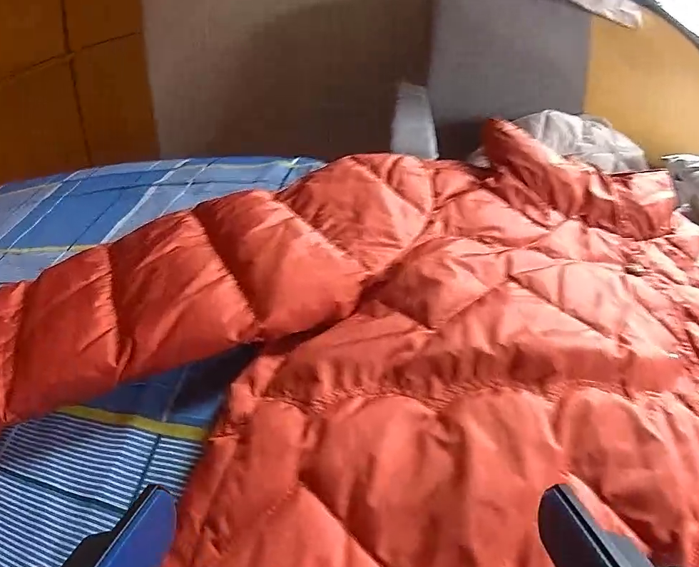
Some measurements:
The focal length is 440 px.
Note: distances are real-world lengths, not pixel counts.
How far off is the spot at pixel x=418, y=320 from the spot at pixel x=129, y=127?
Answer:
That's roughly 54.1 in.
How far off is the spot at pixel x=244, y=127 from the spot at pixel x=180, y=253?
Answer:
That's roughly 48.5 in.
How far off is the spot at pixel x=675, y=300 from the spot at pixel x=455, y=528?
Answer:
That's roughly 9.9 in.
